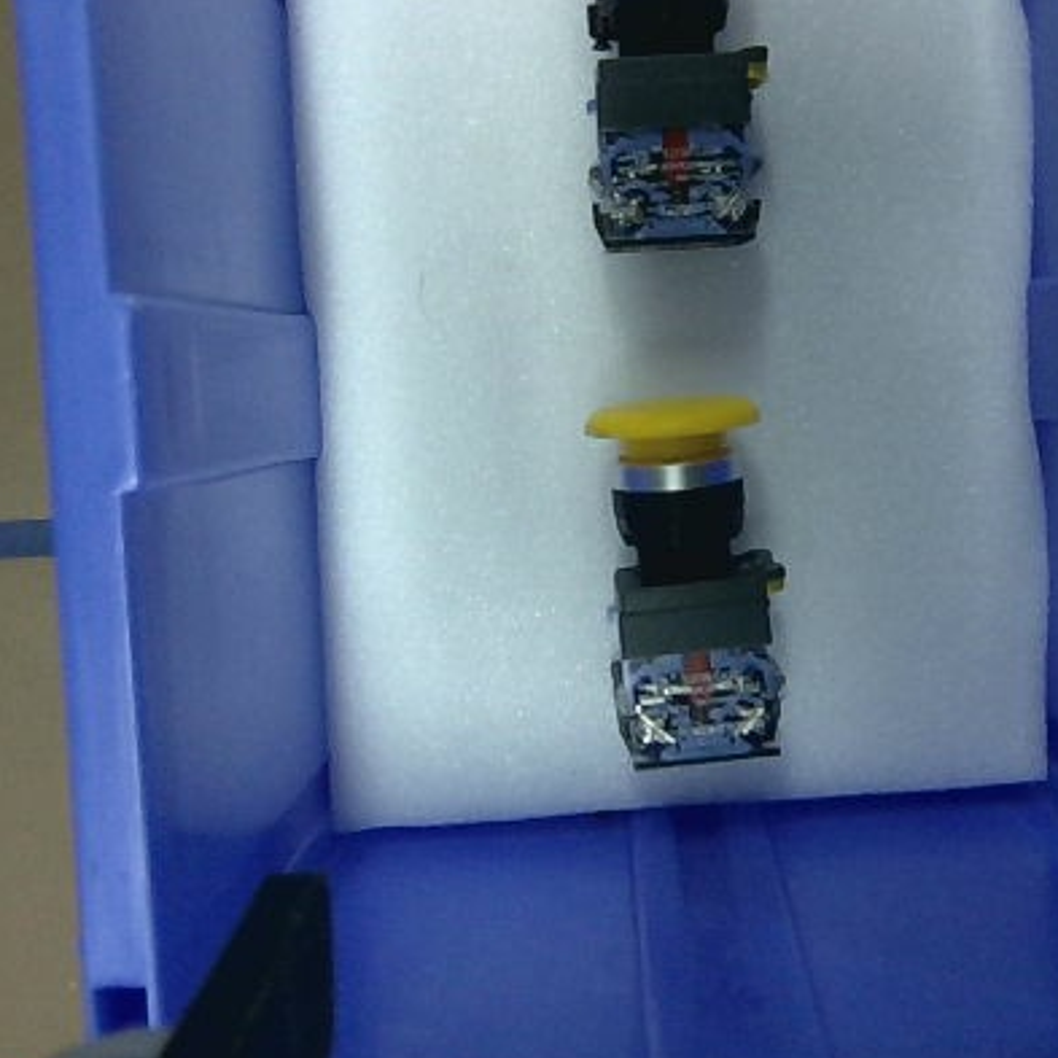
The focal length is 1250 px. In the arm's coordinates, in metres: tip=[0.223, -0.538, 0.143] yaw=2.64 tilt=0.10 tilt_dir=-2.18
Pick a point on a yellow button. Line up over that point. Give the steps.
Yellow button: at (682, 580)
Where the gripper would land: (683, 710)
Error right in the image ≈ 0.000 m
Error up in the image ≈ 0.029 m
Image right, in the arm's axes = (cos(yaw), sin(yaw)) = (cos(2.64), sin(2.64)) = (-0.877, 0.481)
Image up, in the arm's axes = (-sin(yaw), cos(yaw)) = (-0.481, -0.877)
Move = error right × image right + error up × image up = 0.000 × (-0.877, 0.481) + 0.029 × (-0.481, -0.877) = (-0.014, -0.025) m
Target = tip + move = (0.223, -0.538) + (-0.014, -0.025) = (0.209, -0.563) m
Distance to move = √((-0.014)² + (-0.025)²) = 0.029 m
Already lined up (within 0.02 m)? 0.029 ≥ 0.02, so no
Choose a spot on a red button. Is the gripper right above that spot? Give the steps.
Red button: at (671, 55)
Where the gripper would land: (683, 710)
Error right in the image ≈ 0.000 m
Error up in the image ≈ 0.139 m
Image right, in the arm's axes = (cos(yaw), sin(yaw)) = (cos(2.64), sin(2.64)) = (-0.877, 0.481)
Image up, in the arm's axes = (-sin(yaw), cos(yaw)) = (-0.481, -0.877)
Move = error right × image right + error up × image up = 0.000 × (-0.877, 0.481) + 0.139 × (-0.481, -0.877) = (-0.067, -0.122) m
Target = tip + move = (0.223, -0.538) + (-0.067, -0.122) = (0.156, -0.660) m
Distance to move = √((-0.067)² + (-0.122)²) = 0.139 m
Lined up (within 0.02 m)? 0.139 ≥ 0.02, so no
